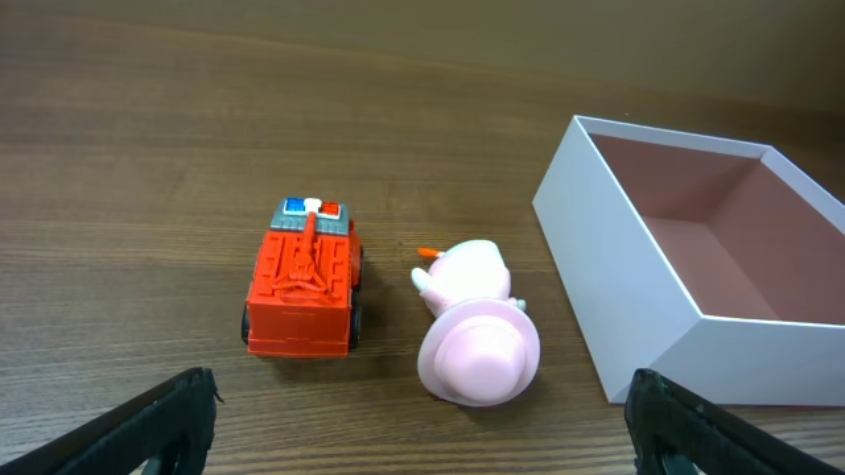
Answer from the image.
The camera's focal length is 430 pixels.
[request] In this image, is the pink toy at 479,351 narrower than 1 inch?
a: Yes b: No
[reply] b
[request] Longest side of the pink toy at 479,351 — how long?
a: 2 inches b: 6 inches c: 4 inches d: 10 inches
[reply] c
